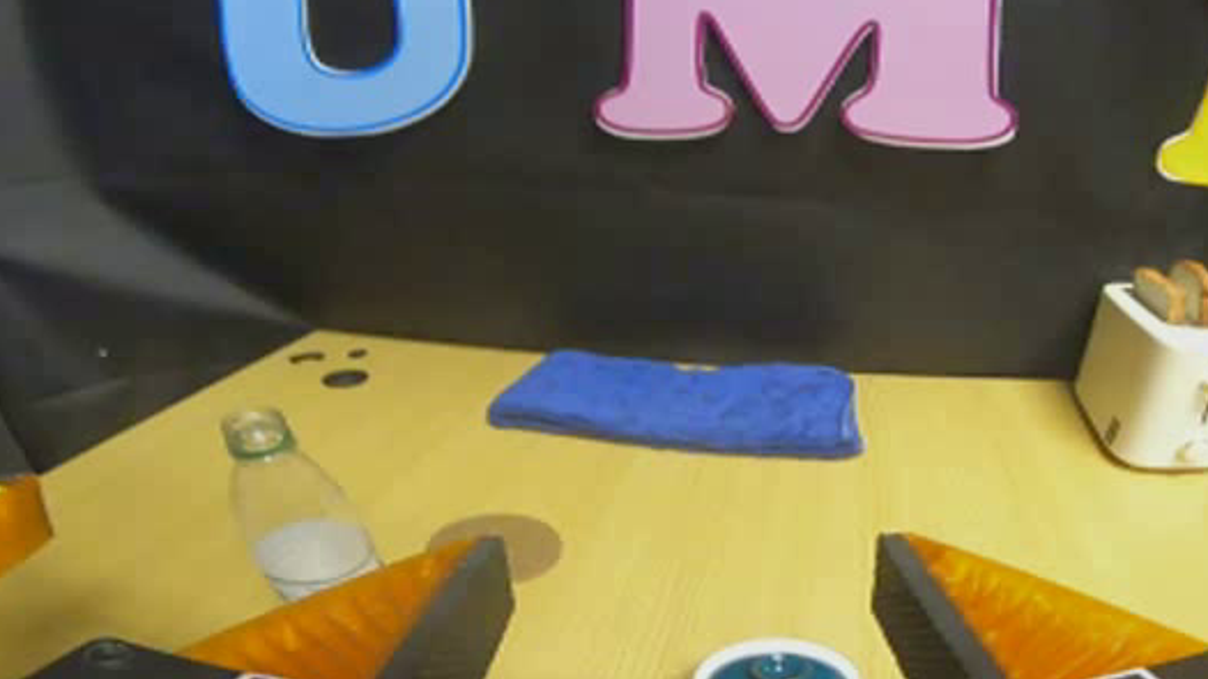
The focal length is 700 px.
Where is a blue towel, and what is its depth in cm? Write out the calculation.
Location: (765, 406)
Opposite edges: (506, 393), (855, 414)
Size in the image = √((855 − 506)² + (414 − 393)²) = 350 px
Actual size ≈ 34.3 cm
Distance from the camera = focal length × actual size / size in the image = 700 × 34.3 / 350 = 68.6 cm
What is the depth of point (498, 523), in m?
0.508
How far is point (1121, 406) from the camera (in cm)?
55.7
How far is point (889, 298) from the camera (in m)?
0.671
